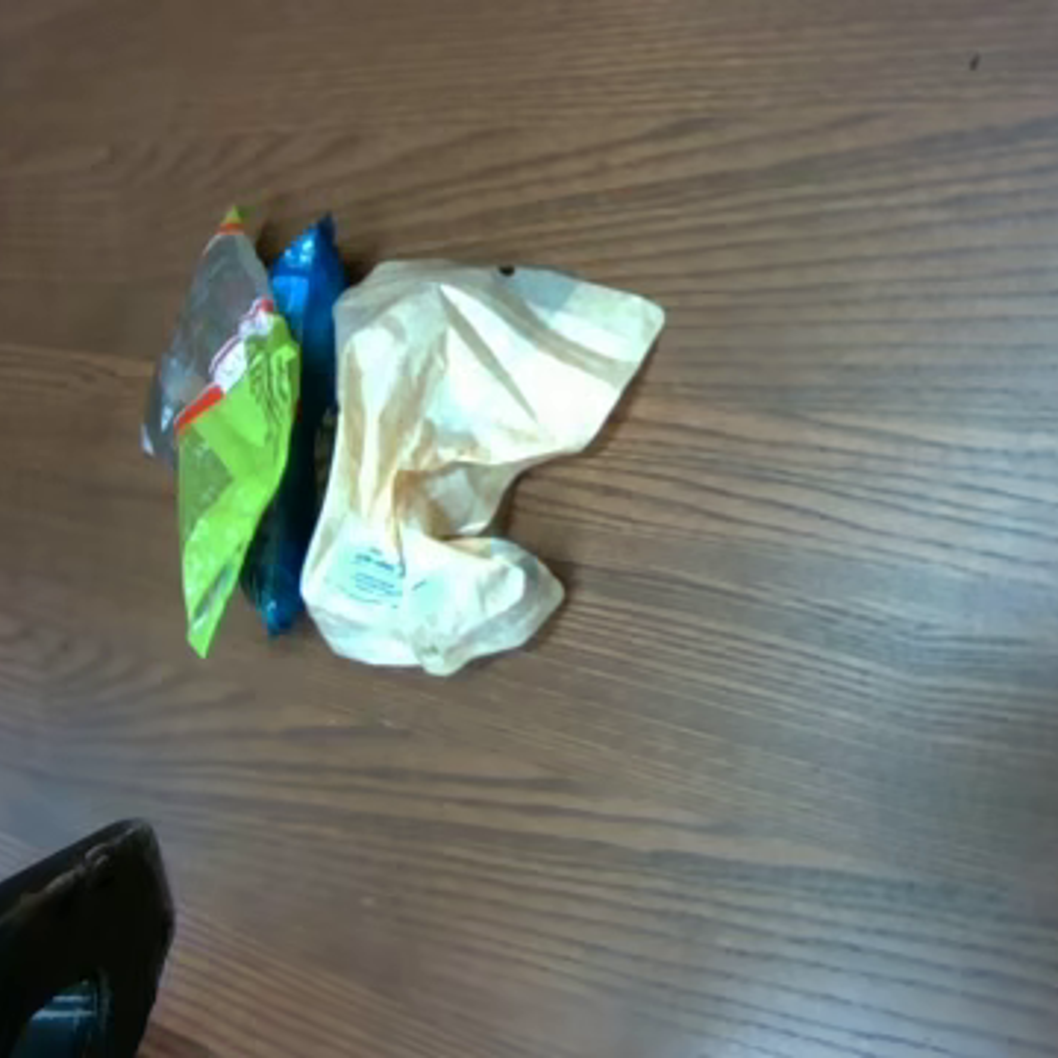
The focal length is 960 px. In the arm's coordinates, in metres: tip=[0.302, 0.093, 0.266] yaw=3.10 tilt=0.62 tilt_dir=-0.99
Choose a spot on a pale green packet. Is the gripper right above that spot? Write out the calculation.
Pale green packet: at (236, 421)
Where the gripper would land: (920, 664)
Gap right in the image ≈ -0.275 m
Gap up in the image ≈ 0.098 m
Image right, in the arm's axes = (cos(yaw), sin(yaw)) = (cos(3.10), sin(3.10)) = (-0.999, 0.042)
Image up, in the arm's axes = (-sin(yaw), cos(yaw)) = (-0.042, -0.999)
Move = gap right × image right + gap up × image up = -0.275 × (-0.999, 0.042) + 0.098 × (-0.042, -0.999) = (0.271, -0.109) m
New position = tip + move = (0.302, 0.093) + (0.271, -0.109) = (0.573, -0.016) m
Length of the move = √(0.271² + (-0.109)²) = 0.292 m
Lined up (within 0.02 m)? 0.292 ≥ 0.02, so no
